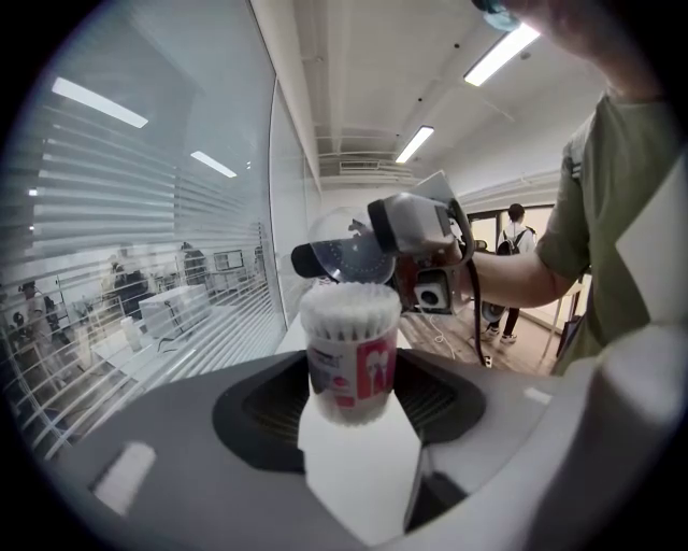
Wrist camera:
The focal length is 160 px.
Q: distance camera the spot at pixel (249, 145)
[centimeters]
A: 50.6
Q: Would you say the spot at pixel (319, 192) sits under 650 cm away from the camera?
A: Yep.
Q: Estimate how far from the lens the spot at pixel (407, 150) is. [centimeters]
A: 224.3
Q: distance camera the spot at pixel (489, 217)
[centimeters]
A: 248.6
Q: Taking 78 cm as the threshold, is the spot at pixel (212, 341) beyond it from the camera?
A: Nope.
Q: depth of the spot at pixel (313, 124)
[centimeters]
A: 224.9
